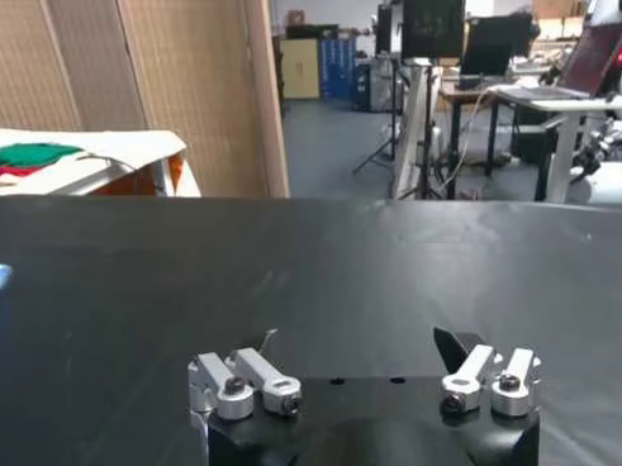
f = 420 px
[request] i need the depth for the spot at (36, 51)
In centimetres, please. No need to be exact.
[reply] I'd estimate 198 cm.
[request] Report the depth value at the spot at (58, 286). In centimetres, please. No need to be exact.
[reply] The spot at (58, 286) sits about 47 cm away.
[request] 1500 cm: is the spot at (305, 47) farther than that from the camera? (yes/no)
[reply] no
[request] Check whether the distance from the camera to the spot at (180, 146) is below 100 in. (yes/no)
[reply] yes
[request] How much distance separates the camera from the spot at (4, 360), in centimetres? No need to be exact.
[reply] 36 cm, roughly.
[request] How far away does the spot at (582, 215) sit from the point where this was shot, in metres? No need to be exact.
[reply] It's 0.52 m away.
